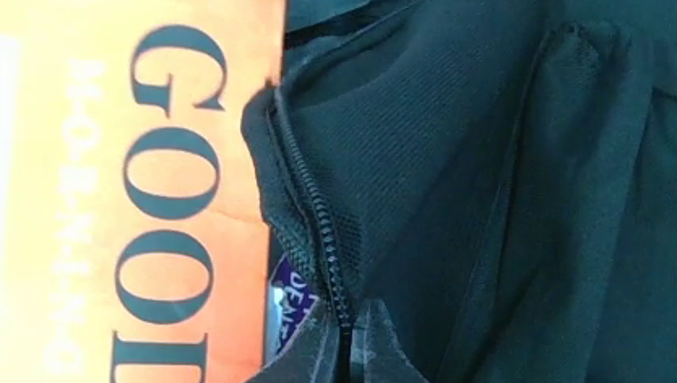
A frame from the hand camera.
The depth of the surface at (x=244, y=344) is 23 cm.
Of the surface at (x=640, y=54) and the surface at (x=312, y=159), the one with the larger depth is the surface at (x=640, y=54).
In the depth comparison of the surface at (x=322, y=206) and the surface at (x=569, y=382), the closer one is the surface at (x=322, y=206).
The estimated distance from the surface at (x=322, y=206) to the surface at (x=640, y=54) is 23 cm.
The surface at (x=244, y=344) and the surface at (x=666, y=81) sit about 22 cm from each other.
From the look of it, the surface at (x=604, y=239) is 29 cm from the camera.
